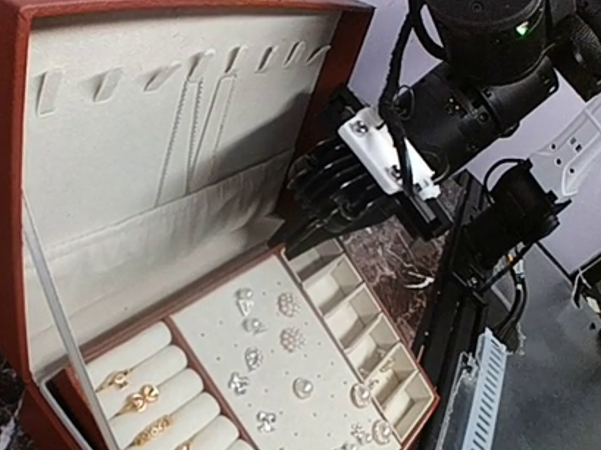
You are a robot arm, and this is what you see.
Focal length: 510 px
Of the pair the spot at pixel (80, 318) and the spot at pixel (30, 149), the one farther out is the spot at pixel (80, 318).
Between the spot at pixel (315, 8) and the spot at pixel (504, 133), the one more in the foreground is the spot at pixel (315, 8).
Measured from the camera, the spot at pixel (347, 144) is 0.214 meters away.
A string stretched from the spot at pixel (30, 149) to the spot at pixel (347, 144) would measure 0.128 meters.
